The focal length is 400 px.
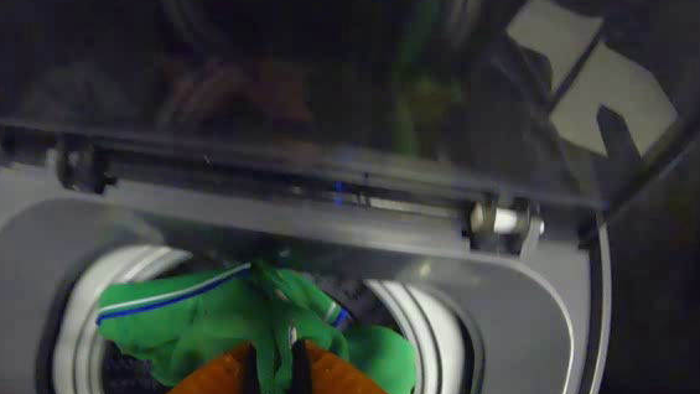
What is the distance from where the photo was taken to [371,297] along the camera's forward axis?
21.3 cm

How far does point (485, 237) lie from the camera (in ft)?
0.61

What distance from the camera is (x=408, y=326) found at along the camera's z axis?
0.21m

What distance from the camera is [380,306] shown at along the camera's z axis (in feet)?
0.70

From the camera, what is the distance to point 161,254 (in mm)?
203

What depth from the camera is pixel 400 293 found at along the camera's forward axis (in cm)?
21.5

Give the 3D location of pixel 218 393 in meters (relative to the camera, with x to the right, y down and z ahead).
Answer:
(-0.036, 0.068, 0.101)

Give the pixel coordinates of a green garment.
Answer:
(211,320)

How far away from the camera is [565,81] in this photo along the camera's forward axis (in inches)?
5.44

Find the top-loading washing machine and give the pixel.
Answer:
(13, 320)

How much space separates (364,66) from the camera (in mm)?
140
